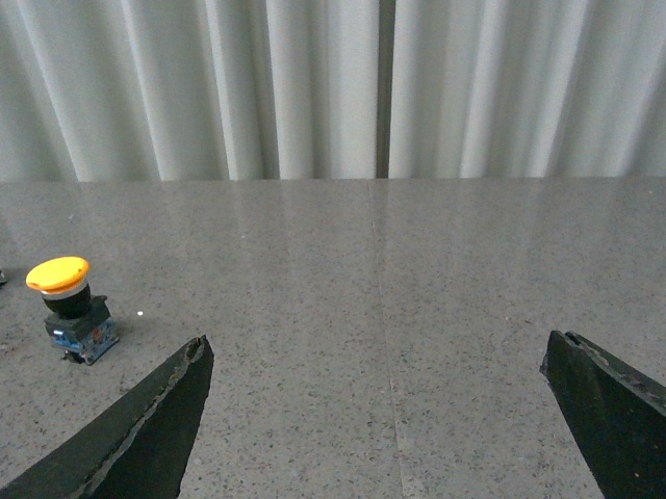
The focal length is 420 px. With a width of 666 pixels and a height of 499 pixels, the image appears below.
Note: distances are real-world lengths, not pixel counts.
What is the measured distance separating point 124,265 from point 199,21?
1.239ft

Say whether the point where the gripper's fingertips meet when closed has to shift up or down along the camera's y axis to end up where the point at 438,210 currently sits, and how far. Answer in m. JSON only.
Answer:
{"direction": "up", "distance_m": 0.082}

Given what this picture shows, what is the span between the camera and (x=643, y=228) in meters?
0.509

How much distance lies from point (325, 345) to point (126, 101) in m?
0.550

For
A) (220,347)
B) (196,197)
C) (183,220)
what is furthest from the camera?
(196,197)

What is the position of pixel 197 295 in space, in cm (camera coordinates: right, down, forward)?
(-13.0, 4.0, 39.4)

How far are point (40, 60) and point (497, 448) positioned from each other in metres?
0.727

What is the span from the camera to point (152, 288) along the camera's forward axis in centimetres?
40.6

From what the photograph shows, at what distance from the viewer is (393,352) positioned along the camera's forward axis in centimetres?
32.5

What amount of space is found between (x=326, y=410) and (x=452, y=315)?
0.148 meters

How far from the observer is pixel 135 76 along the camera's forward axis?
2.021 ft

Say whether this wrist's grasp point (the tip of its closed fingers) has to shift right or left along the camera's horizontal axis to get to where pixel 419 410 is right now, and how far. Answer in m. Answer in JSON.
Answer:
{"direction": "right", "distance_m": 0.050}

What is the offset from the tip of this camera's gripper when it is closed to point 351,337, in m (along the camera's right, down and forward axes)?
(0.007, 0.046, 0.241)

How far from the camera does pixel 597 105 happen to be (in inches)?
24.91

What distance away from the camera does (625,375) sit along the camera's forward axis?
0.079 metres

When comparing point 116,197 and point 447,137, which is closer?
point 116,197

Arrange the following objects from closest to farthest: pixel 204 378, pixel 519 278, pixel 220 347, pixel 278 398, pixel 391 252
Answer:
1. pixel 204 378
2. pixel 278 398
3. pixel 220 347
4. pixel 519 278
5. pixel 391 252

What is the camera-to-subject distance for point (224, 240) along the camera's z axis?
491 mm

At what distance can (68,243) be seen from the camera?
48.7 centimetres

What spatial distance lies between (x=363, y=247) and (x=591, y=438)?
1.279 ft

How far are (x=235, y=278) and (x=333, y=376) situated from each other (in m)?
0.166

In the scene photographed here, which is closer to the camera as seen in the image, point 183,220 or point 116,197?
point 183,220

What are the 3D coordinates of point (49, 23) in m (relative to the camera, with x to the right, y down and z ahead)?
(-0.388, -0.316, 0.562)

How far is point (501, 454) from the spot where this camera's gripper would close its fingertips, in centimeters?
20.2

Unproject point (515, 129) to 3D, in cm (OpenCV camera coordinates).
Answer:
(29.1, -19.9, 65.7)

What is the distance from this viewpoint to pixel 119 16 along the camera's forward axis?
576mm
